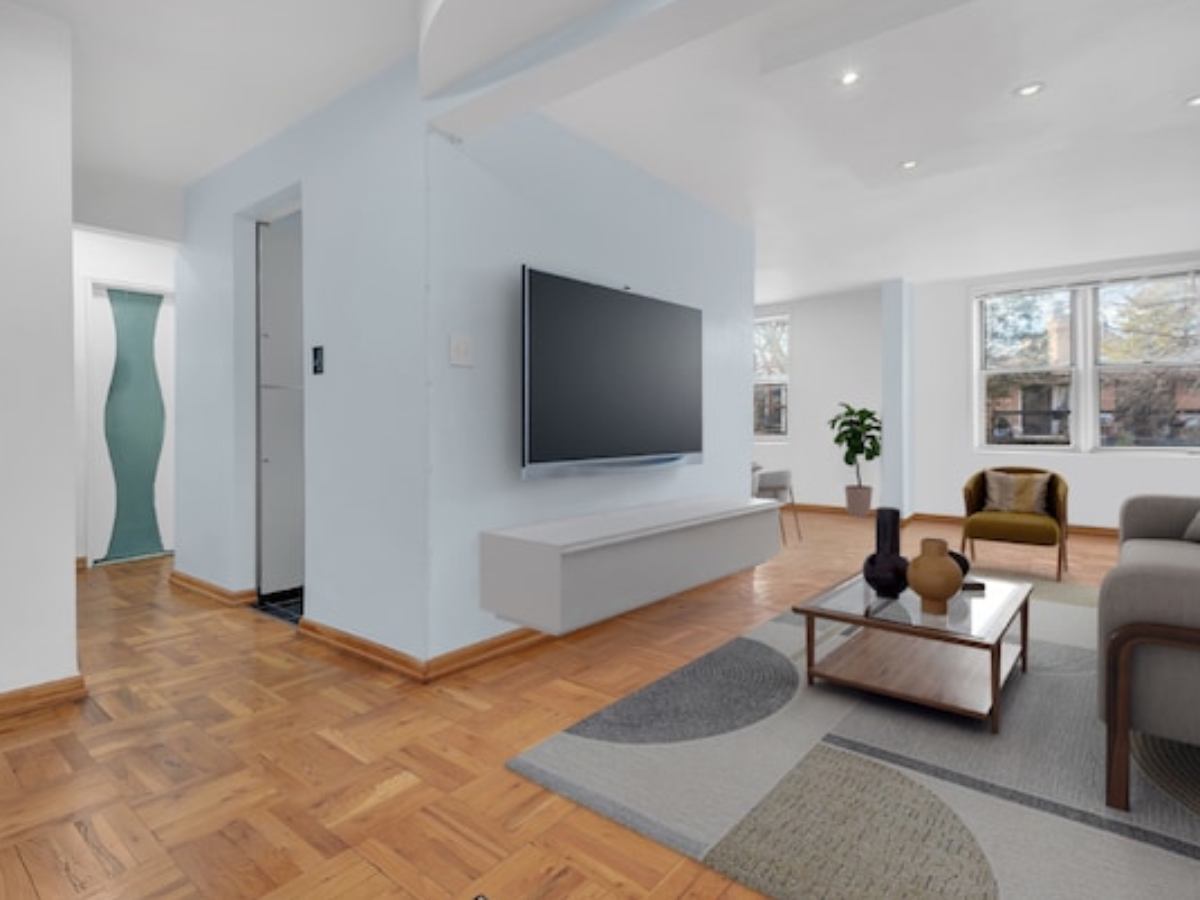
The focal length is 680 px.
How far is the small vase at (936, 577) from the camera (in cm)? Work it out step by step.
Edges: (935, 537), (935, 616)
True span ~ 28.2 cm
Span in pixels = 616 - 537 = 79 px
Distance from the camera = focal length * true span / span in pixels = 680 * 28.2 / 79 = 242.7 cm
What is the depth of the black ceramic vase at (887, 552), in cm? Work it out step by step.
Edges: (885, 507), (885, 598)
True span ~ 35.5 cm
Span in pixels = 598 - 507 = 91 px
Distance from the camera = focal length * true span / span in pixels = 680 * 35.5 / 91 = 265.3 cm
